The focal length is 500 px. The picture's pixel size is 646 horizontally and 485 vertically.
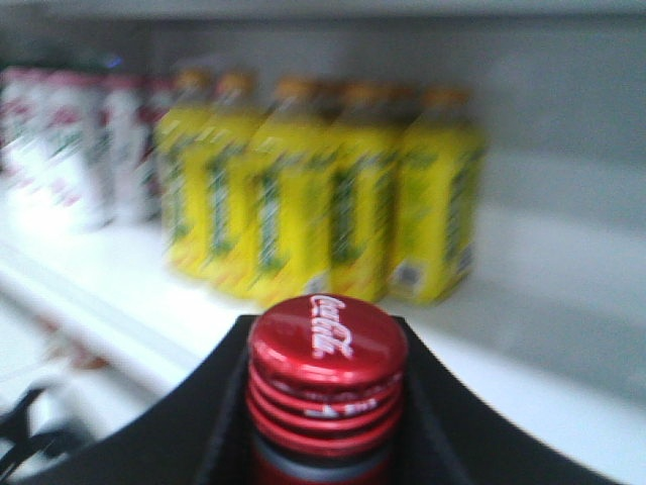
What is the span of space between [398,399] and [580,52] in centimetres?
48.3

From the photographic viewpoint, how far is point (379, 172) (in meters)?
0.43

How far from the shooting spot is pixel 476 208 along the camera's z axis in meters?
0.55

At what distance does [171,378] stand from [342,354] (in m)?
0.33

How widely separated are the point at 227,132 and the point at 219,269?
0.13 metres

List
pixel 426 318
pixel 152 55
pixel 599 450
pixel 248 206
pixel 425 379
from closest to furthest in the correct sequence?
pixel 425 379, pixel 599 450, pixel 248 206, pixel 426 318, pixel 152 55

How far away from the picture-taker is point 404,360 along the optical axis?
0.09m

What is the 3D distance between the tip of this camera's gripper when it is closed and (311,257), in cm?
28.8

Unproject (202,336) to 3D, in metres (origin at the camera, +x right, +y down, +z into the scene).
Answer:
(-0.097, 0.090, 0.403)

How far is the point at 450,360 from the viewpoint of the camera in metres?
0.39

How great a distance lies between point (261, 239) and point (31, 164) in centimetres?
41.1

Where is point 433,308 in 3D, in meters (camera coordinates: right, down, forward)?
(0.106, 0.080, 0.478)

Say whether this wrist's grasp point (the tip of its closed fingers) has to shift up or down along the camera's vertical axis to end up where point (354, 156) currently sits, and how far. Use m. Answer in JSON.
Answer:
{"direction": "up", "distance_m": 0.089}

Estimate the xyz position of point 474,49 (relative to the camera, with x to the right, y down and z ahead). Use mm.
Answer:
(160, -186, 525)

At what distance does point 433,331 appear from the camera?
43.3 centimetres

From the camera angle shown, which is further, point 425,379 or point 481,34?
point 481,34

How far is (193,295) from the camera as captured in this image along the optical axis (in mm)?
472

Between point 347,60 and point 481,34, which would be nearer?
point 481,34

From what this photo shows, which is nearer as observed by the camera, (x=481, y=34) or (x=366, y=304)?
(x=366, y=304)

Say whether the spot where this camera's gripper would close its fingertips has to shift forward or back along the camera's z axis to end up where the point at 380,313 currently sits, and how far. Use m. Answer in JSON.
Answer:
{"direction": "back", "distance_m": 0.019}

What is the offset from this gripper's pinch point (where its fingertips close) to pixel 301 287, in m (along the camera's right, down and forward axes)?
(-0.018, 0.021, 0.288)

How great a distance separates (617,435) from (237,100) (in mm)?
442

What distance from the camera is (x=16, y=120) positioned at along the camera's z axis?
63.9cm

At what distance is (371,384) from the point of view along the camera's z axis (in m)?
0.08

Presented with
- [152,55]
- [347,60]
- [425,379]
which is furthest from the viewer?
[152,55]

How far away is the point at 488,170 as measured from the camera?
542 mm

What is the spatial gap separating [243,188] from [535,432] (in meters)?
0.28
